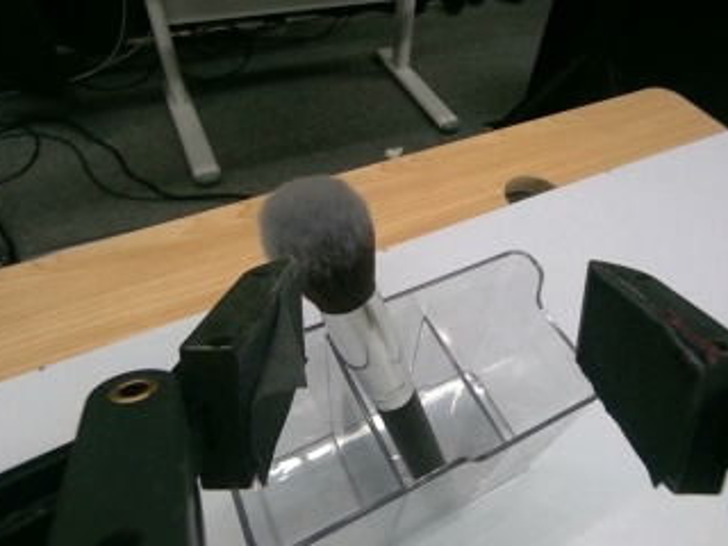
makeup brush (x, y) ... [321, 240]
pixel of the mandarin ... Not in frame.
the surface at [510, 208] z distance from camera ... 35 cm.
